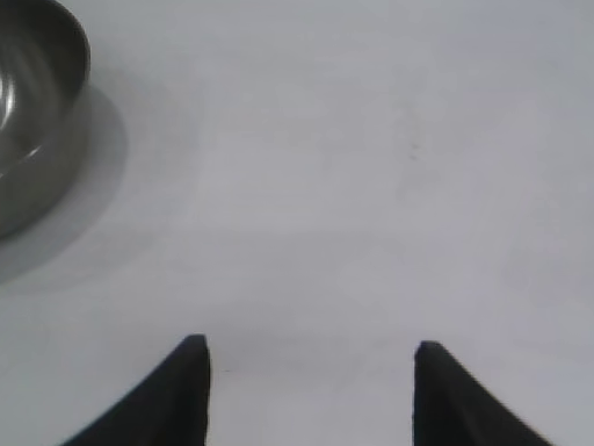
What depth does the camera see the point at <566, 52> at? [cm] A rough figure will do. -> The camera is 46 cm from the point at <566, 52>.
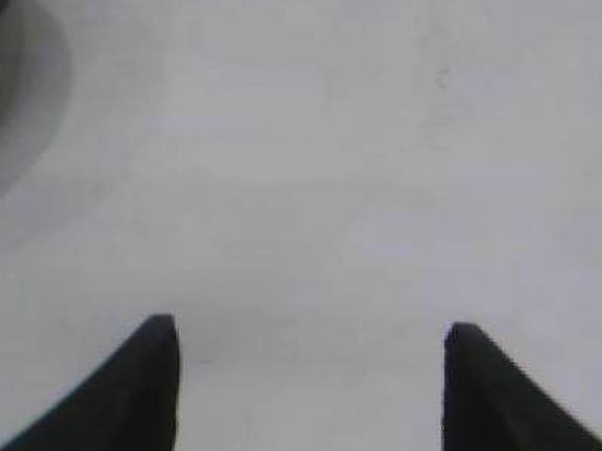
What depth does the camera see the point at <20, 208> at? [cm] A rough figure will do. -> The camera is 38 cm from the point at <20, 208>.
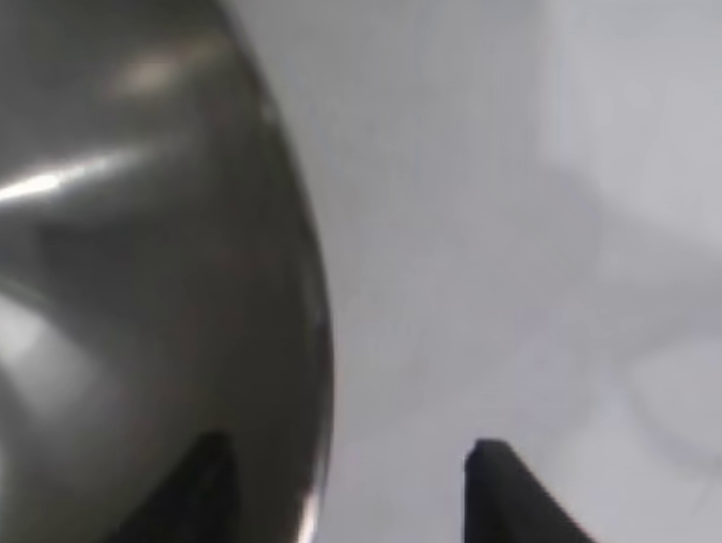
What depth does the camera see the point at <450, 152> at? [cm] A rough figure will do. -> The camera is 23 cm from the point at <450, 152>.
